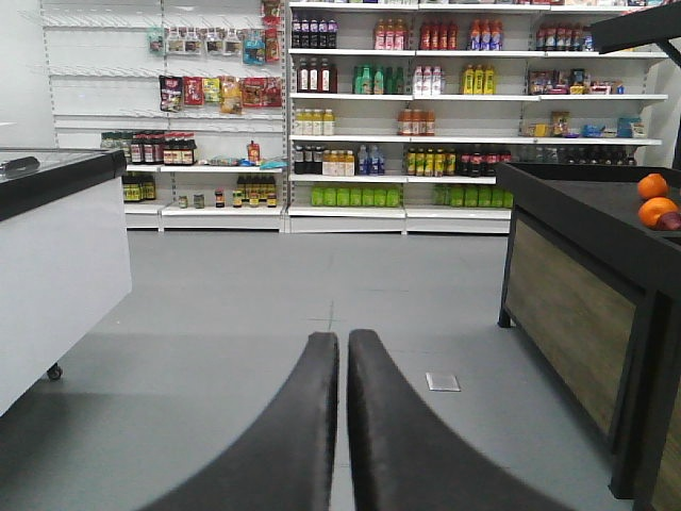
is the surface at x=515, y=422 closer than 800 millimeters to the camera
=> no
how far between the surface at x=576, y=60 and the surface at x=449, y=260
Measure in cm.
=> 183.3 centimeters
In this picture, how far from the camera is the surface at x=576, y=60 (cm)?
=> 385.6 centimeters
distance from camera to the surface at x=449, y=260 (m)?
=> 3.362 meters
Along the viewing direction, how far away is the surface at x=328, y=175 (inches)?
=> 154.4 inches
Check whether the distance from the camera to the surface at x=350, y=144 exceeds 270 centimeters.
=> yes
